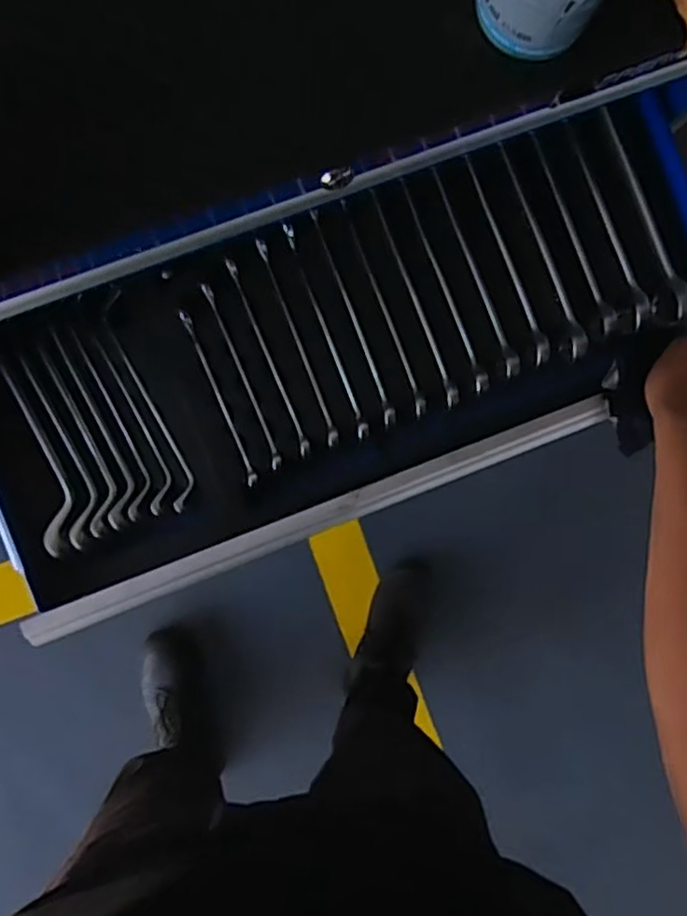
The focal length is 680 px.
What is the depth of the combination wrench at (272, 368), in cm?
52.1
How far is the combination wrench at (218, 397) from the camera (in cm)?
51.8
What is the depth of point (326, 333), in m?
0.520
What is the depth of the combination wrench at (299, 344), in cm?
52.4
